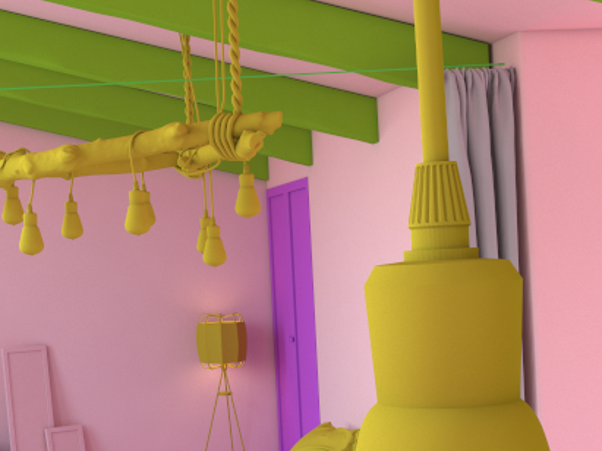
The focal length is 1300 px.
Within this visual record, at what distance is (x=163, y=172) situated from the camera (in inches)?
460

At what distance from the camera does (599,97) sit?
6.09 m

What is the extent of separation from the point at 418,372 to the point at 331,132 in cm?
783

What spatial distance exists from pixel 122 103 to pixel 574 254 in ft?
15.3

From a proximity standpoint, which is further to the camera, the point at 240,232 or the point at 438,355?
the point at 240,232

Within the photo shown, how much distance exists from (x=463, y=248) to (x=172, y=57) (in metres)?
7.65

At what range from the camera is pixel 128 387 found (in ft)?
37.9

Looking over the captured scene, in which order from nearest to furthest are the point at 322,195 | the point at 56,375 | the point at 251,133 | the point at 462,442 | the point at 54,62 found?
the point at 462,442 → the point at 251,133 → the point at 54,62 → the point at 322,195 → the point at 56,375

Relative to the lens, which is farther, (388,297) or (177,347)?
(177,347)

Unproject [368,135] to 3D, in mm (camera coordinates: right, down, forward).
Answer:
(418, -566, 8275)

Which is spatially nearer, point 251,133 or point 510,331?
point 510,331

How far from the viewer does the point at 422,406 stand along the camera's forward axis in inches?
18.8

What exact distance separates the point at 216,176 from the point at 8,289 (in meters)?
2.13

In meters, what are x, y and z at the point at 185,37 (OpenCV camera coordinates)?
(-0.56, -0.91, 6.29)

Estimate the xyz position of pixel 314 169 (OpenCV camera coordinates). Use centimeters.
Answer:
(10, -43, 1005)

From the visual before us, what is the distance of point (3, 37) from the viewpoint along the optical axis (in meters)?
7.80

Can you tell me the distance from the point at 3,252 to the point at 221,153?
676cm

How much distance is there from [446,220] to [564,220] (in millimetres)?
5664

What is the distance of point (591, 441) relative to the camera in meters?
6.03

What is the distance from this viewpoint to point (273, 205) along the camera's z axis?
11.7 metres

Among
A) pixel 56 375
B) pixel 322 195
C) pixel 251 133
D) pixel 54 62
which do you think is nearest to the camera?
pixel 251 133

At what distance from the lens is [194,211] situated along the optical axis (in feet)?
38.5

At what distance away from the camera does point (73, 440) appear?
37.2ft
